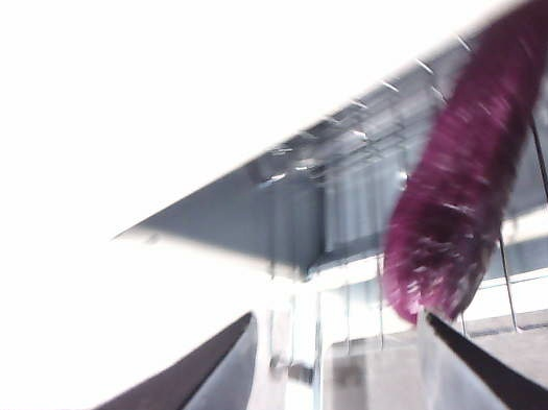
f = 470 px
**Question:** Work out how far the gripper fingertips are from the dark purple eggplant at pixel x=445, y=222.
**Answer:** The gap is 75 millimetres.

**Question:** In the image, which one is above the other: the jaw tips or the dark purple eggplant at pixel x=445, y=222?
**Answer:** The dark purple eggplant at pixel x=445, y=222 appears above the jaw tips in the image.

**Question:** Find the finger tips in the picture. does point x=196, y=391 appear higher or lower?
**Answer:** In the picture, point x=196, y=391 appears lower than the finger tips.

